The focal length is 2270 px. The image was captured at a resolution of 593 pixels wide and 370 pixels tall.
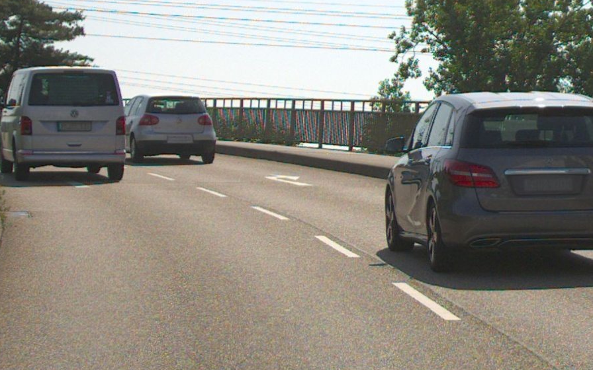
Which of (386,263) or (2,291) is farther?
(386,263)

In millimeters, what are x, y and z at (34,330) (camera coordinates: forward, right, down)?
(15317, -1760, 967)

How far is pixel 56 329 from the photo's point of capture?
50.6 ft

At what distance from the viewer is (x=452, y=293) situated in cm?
1771

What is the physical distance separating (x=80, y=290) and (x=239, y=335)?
3.68 metres

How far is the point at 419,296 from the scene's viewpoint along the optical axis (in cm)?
1746

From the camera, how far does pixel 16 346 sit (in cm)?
1440

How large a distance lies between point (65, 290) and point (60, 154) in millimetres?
19330

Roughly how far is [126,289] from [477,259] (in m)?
2.84

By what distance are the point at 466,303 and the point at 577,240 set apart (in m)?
1.56

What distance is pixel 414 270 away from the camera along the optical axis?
1999 centimetres

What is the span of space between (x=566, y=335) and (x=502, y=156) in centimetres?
362

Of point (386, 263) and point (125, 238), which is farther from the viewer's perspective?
point (125, 238)

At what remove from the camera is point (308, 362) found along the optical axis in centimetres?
1345

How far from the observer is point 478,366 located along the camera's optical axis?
13.1 meters

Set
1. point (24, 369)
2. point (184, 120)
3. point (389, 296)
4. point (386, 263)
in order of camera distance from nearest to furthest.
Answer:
point (24, 369) < point (389, 296) < point (386, 263) < point (184, 120)

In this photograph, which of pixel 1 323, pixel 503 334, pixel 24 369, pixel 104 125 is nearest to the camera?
pixel 24 369

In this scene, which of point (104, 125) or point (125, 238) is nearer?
point (125, 238)

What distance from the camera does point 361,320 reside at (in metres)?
15.8

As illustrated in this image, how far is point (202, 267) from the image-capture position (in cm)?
2041

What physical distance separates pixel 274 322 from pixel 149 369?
2.68m

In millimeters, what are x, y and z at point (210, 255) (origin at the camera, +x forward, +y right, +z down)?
(21991, -831, 678)

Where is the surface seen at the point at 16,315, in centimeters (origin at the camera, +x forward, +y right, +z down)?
(1635, -200, 93)
